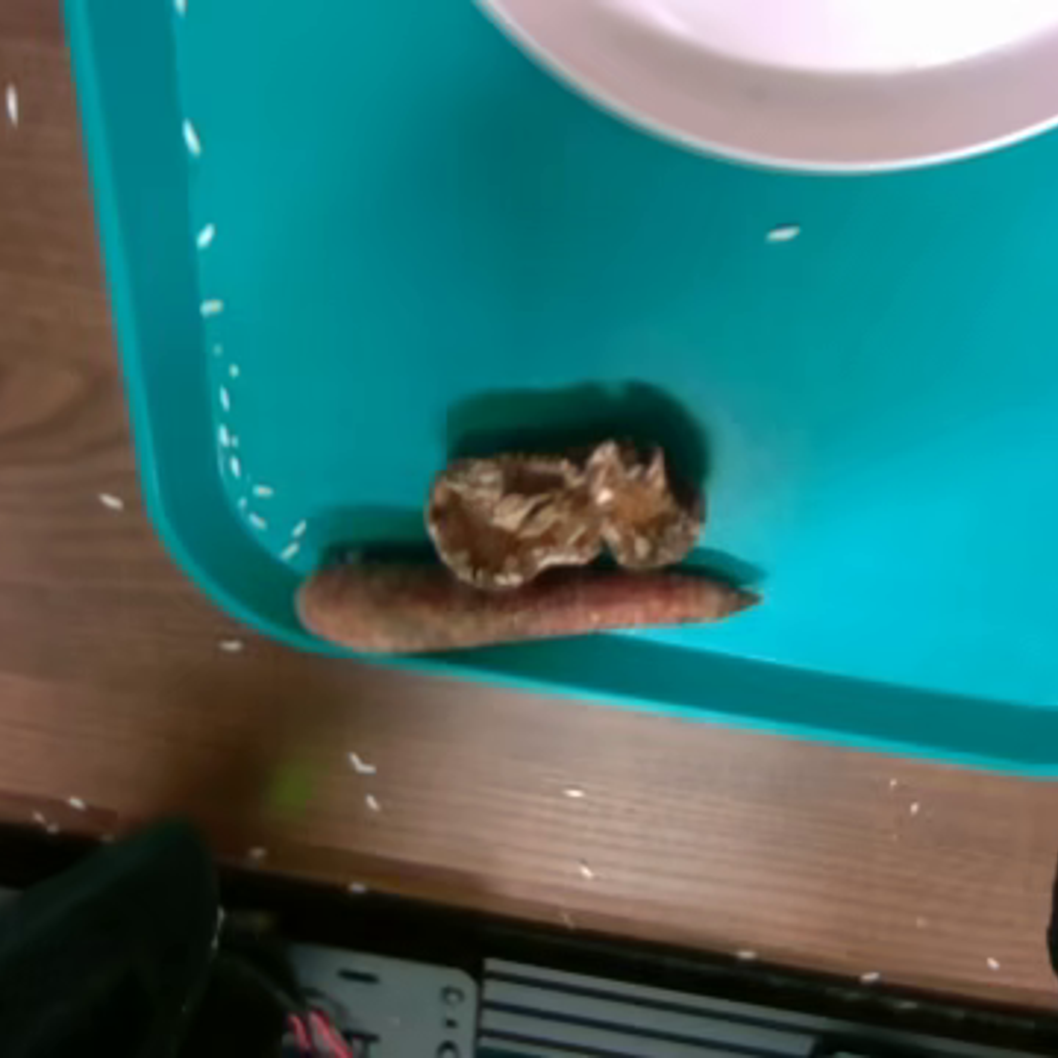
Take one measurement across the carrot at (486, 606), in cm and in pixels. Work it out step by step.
True span ≈ 12.5 cm
Endpoints: (298, 606), (747, 606)
Span in pixels = 747 - 298 = 449 px
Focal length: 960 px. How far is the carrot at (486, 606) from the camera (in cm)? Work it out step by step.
Distance = focal length * true span / span in pixels = 960 * 12.5 / 449 = 26.7 cm
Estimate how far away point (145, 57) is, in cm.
20.8
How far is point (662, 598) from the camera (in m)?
0.259
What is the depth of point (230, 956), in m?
0.340
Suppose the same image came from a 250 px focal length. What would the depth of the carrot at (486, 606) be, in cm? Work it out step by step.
Distance = focal length * true span / span in pixels = 250 * 12.5 / 449 = 7.0 cm
